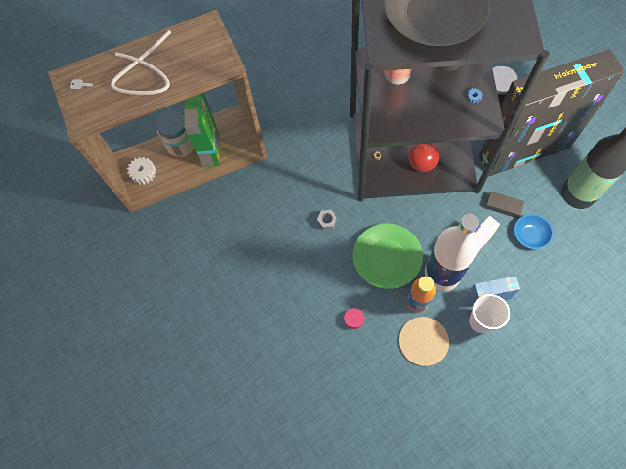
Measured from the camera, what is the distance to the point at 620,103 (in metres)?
1.416

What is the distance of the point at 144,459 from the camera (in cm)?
118.2

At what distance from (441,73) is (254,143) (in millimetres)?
466

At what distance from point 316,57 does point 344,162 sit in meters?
0.304

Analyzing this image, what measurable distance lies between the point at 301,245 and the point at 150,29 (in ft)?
2.364

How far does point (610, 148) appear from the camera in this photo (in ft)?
3.713

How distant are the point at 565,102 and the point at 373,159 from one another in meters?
0.423

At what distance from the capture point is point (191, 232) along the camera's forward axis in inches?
53.14

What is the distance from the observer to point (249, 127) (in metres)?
1.428

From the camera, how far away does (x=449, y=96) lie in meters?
1.155

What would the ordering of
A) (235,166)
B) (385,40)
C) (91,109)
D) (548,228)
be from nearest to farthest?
(385,40) < (91,109) < (548,228) < (235,166)

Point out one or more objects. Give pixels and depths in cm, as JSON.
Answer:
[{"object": "nut", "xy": [324, 215], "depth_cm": 133.7}]

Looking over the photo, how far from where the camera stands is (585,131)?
4.573ft

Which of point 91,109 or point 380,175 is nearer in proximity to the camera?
point 91,109

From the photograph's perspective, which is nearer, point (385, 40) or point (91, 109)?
point (385, 40)

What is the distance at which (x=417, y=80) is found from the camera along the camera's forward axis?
117.1 cm

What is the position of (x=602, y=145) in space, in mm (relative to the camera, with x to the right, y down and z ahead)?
(554, -171, 1153)

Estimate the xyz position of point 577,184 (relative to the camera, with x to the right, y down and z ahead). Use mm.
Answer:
(554, -105, 1259)
